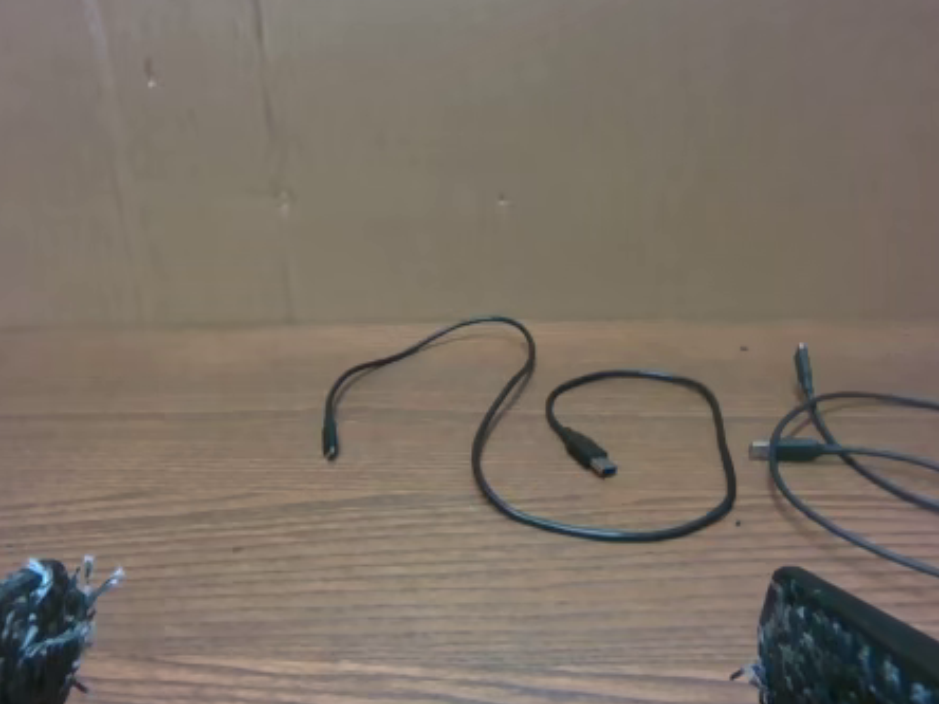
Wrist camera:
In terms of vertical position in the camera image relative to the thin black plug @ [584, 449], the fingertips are further down.
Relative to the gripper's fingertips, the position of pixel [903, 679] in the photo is lower.
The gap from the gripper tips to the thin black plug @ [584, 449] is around 35 cm.
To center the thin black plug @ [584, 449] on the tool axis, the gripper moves 9 cm to the right and 16 cm down.
